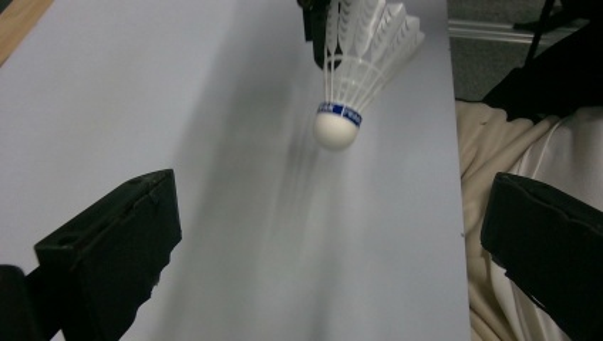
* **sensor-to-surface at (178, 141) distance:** 0.295 m
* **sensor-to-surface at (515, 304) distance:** 0.242 m
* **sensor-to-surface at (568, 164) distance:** 0.276 m
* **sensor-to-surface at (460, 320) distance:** 0.214 m
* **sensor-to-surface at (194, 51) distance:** 0.351 m
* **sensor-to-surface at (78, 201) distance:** 0.271 m
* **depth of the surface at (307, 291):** 0.227 m
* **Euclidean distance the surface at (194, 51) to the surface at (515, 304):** 0.394 m
